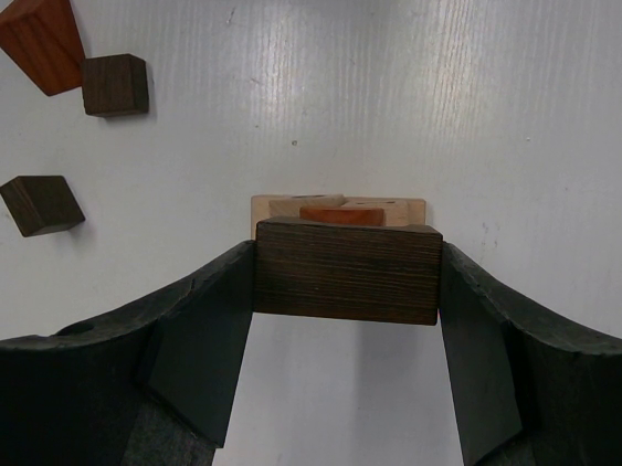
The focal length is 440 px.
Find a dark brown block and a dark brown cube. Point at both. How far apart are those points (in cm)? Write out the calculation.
Dark brown block: pixel (40, 201), depth ≈ 22.5 cm
Dark brown cube: pixel (114, 78), depth ≈ 22.7 cm
Difference across the image ≈ 7.5 cm
Depth difference = 22.7 − 22.5 = 0.2 cm
Straight-line distance = √(difference across the image² + depth difference²) = √(7.5² + 0.2²) = 7.5 cm
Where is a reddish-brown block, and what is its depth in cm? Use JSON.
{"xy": [40, 38], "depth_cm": 22.2}
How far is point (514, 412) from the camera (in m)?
0.071
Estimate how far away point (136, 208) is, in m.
0.245
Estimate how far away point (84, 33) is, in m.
0.242
